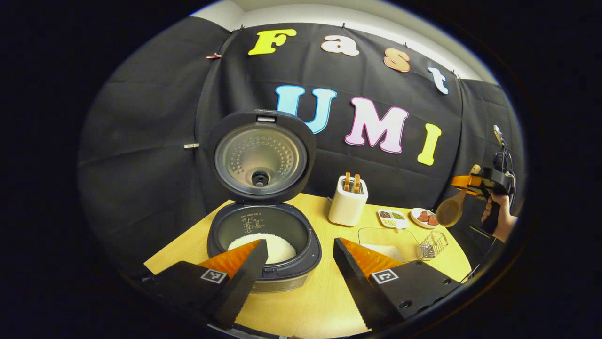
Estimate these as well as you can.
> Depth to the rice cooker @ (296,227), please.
Approximately 33.8cm
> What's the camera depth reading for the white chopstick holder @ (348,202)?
Approximately 50.3cm
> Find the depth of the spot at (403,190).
Approximately 76.0cm
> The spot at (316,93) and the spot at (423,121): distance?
Approximately 64.5cm
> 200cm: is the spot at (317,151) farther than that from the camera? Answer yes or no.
No
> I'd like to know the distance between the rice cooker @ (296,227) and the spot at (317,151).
Approximately 52.7cm
